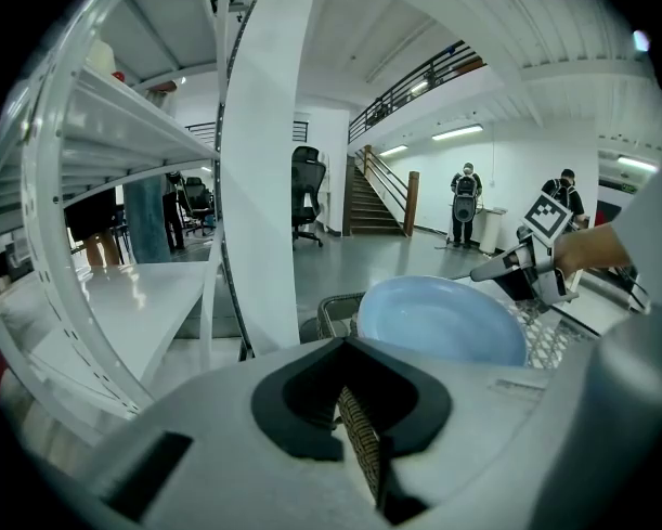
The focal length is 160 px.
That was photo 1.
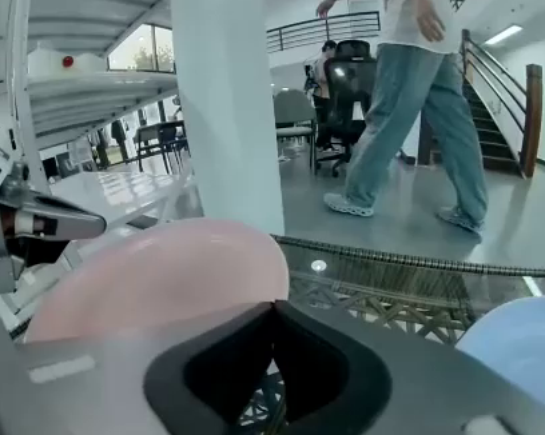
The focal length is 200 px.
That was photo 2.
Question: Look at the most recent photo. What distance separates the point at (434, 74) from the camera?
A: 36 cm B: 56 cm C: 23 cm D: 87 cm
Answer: B

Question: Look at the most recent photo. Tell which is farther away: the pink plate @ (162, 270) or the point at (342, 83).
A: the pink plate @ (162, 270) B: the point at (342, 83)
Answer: B

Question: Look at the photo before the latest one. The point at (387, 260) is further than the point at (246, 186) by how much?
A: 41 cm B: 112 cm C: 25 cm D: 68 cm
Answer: B

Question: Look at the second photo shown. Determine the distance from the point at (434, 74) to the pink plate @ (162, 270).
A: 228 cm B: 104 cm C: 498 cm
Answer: B

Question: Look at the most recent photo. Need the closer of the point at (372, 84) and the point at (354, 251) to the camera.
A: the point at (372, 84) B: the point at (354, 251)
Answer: B

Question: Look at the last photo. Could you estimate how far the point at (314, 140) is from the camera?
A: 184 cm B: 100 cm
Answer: A

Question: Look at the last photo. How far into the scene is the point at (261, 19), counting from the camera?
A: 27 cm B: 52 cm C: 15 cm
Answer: B

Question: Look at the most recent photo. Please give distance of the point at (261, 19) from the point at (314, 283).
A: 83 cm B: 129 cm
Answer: A

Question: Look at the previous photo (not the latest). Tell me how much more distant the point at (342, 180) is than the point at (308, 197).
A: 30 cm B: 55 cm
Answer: B

